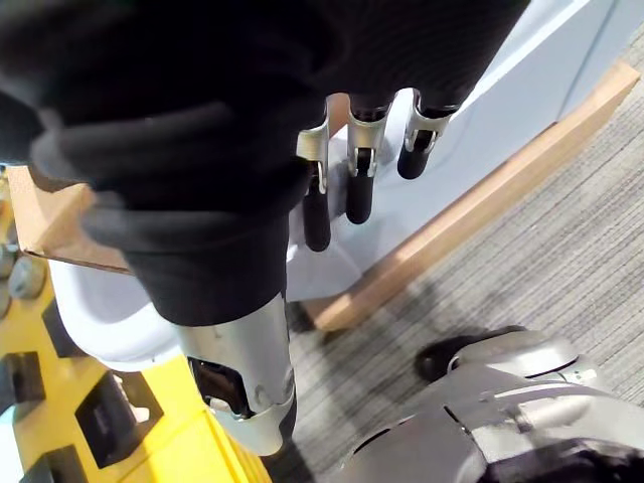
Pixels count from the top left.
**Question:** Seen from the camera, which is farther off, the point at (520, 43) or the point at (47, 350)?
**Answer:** point at (47, 350)

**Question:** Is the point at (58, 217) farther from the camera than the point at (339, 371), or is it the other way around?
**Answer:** point at (339, 371)

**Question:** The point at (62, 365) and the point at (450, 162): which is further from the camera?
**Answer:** point at (62, 365)

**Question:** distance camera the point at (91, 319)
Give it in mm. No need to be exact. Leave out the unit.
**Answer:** 183

